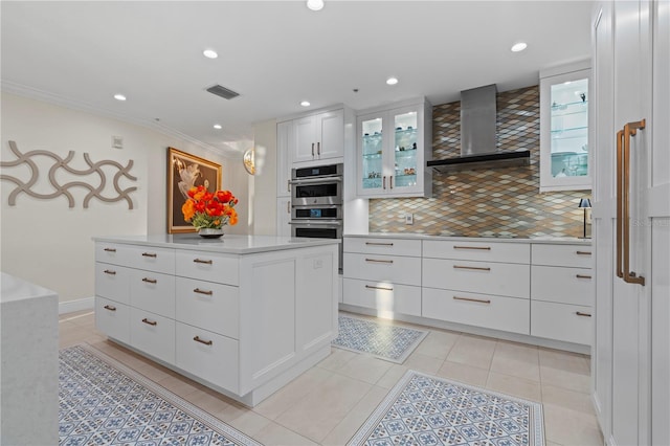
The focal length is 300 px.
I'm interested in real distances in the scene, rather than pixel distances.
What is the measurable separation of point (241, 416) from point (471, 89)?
345 centimetres

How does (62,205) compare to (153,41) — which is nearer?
(153,41)

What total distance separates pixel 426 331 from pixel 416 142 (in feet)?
6.55

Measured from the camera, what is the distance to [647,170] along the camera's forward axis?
904 millimetres

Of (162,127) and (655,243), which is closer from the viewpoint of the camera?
(655,243)

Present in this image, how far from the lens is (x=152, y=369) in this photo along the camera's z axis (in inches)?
85.0

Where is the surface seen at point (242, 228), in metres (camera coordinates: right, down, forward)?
(-2.02, 0.13, 6.62)

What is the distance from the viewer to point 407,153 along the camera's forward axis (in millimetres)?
3461

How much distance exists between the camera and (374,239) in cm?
329

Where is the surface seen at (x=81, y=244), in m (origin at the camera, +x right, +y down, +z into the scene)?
(-3.03, 0.26, 3.62)

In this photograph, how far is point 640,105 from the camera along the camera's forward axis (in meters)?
0.96

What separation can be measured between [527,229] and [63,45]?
4391mm

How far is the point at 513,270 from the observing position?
2602 millimetres

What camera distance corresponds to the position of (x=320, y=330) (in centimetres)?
226

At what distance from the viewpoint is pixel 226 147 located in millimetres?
5809

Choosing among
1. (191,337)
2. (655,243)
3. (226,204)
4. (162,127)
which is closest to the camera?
(655,243)

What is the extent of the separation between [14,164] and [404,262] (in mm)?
4104

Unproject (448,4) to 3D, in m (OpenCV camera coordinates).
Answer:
(0.73, -1.40, 1.94)

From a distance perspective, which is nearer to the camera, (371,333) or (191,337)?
(191,337)

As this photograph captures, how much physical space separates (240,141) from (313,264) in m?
3.97

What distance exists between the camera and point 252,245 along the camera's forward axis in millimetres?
1789

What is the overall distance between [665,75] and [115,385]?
9.58ft

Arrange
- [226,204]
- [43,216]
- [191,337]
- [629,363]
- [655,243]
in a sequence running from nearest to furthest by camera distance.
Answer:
[655,243] < [629,363] < [191,337] < [226,204] < [43,216]
